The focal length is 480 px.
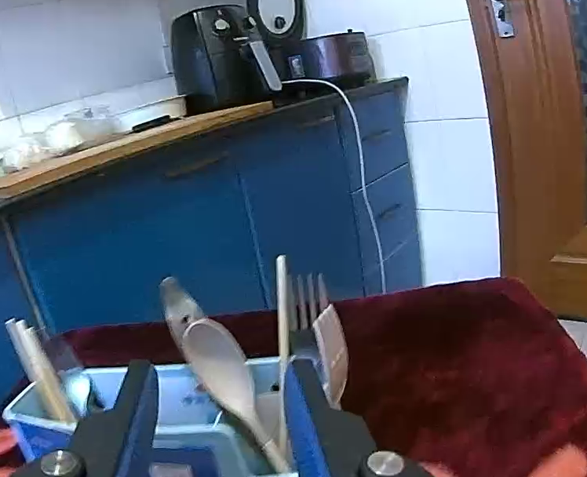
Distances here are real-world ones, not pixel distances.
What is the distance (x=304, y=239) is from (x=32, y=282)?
649 millimetres

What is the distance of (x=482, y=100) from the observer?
4.377 ft

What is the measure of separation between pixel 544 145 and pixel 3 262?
134.9 centimetres

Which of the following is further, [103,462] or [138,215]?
[138,215]

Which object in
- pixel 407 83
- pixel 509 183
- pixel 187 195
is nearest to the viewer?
pixel 187 195

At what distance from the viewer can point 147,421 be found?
0.099 metres

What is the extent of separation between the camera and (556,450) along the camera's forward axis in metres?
0.273

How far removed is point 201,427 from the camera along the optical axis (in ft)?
0.693

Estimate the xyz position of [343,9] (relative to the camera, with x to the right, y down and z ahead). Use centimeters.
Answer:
(18.8, -76.3, 148.4)

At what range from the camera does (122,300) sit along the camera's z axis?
0.761m

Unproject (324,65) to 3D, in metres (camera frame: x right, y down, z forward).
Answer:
(0.101, -0.501, 1.338)

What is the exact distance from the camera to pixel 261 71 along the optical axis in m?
1.142

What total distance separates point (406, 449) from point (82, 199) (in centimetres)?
59.8

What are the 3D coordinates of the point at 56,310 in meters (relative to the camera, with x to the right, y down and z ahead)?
(-0.360, 0.111, 0.668)

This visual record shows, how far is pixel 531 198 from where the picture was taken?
52.04 inches

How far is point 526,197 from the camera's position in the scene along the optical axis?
4.367 feet

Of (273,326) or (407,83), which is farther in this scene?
(407,83)

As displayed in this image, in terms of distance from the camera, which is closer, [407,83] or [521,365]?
[521,365]

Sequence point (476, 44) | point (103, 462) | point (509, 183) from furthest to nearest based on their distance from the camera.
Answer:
point (509, 183) > point (476, 44) > point (103, 462)

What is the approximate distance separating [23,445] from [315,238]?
96.8 cm

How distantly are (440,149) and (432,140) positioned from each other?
0.123 feet

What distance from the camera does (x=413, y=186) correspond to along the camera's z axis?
5.179 ft

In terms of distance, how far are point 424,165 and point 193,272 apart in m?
0.956
